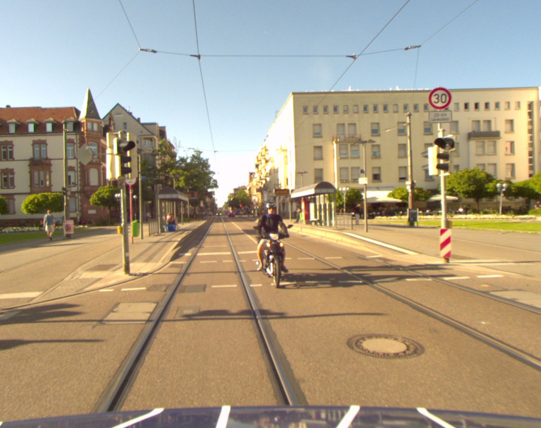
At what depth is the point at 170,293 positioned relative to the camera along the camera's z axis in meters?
7.76

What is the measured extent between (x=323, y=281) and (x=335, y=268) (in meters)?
2.24

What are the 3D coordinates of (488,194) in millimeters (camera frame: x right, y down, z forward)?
(27706, -2494, 53305)

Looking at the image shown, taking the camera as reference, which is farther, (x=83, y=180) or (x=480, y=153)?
(x=480, y=153)

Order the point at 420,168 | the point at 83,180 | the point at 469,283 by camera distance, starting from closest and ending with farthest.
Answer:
the point at 469,283, the point at 83,180, the point at 420,168

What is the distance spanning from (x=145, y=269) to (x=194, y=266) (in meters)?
1.47

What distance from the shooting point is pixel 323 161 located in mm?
57122

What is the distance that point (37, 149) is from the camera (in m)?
52.3

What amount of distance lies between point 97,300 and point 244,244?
11.3 meters

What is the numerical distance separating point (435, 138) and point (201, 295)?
58.9m

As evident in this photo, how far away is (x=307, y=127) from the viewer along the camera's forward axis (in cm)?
5669

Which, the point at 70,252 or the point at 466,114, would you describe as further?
the point at 466,114

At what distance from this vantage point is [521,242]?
16.6 metres

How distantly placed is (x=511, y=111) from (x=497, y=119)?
2.38 metres

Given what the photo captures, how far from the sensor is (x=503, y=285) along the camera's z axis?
8.32m

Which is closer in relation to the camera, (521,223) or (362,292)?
(362,292)

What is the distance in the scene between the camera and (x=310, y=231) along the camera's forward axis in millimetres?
23085

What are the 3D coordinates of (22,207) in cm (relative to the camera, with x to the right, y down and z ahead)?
(-3645, -91, 5172)

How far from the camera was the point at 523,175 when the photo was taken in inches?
2405

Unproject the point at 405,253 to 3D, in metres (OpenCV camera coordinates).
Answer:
(4.34, 1.34, 13.24)

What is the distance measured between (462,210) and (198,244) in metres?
42.6

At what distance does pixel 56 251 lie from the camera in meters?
15.7

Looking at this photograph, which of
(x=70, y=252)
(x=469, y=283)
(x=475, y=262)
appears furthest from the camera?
(x=70, y=252)
